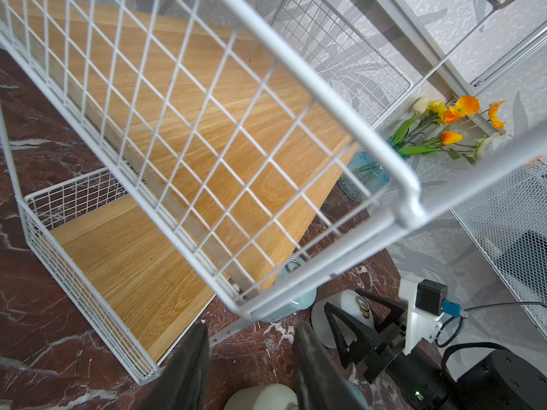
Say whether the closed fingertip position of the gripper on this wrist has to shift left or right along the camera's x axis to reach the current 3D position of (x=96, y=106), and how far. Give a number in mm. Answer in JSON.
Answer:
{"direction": "left", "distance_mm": 73}

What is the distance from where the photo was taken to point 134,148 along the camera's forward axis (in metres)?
0.100

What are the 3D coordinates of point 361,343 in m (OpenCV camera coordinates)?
(0.115, 0.173, 0.319)

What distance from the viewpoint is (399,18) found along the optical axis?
490 mm

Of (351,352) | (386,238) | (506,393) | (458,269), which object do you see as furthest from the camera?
(458,269)

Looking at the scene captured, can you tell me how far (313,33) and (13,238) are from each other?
0.602 metres

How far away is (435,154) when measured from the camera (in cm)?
79.0

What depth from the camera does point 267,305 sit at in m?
0.093

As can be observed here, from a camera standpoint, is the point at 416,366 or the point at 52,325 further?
the point at 416,366

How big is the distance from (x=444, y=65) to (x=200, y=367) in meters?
0.796

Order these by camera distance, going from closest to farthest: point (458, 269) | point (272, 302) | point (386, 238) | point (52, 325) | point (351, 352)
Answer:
point (386, 238) → point (272, 302) → point (52, 325) → point (351, 352) → point (458, 269)

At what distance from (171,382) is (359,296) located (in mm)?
400

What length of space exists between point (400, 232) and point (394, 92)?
75.5 centimetres

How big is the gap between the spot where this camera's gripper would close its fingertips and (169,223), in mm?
57

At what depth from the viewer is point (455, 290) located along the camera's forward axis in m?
0.699

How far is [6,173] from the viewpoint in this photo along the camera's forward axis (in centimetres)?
25.7

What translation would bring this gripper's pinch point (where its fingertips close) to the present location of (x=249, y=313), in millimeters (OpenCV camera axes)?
(-1, -7, 1)

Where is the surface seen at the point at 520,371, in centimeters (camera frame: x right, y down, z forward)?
(24.7, 15.8, 25.8)

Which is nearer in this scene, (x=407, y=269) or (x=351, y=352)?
(x=351, y=352)

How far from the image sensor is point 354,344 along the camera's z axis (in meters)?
0.331

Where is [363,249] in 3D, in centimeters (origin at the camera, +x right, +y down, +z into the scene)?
(2.7, 1.3, 7.3)

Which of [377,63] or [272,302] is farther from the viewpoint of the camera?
[377,63]

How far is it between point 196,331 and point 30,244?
292 millimetres

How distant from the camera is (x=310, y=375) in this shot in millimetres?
70

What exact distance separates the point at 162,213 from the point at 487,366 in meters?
0.354

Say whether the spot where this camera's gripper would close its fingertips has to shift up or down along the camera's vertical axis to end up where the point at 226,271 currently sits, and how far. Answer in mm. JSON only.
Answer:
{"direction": "up", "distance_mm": 22}

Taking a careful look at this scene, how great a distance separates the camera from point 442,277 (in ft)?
2.384
